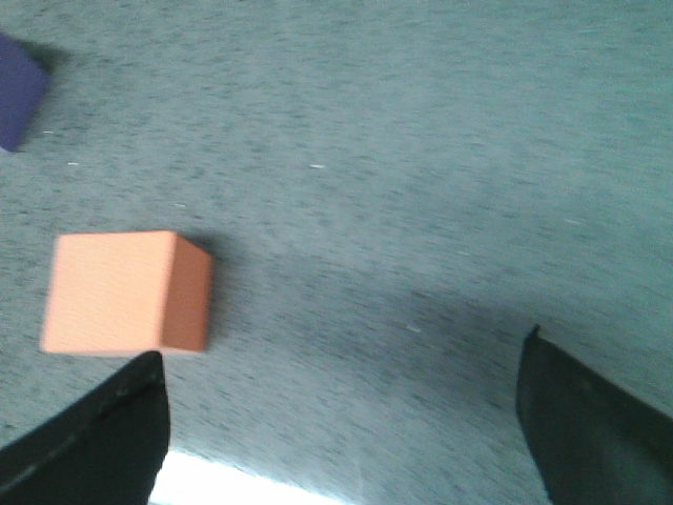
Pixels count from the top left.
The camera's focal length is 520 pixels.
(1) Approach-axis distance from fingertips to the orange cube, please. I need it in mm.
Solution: The orange cube lies ahead of the gripper tips, along the gripper axis, by 131mm.
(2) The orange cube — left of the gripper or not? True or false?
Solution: True
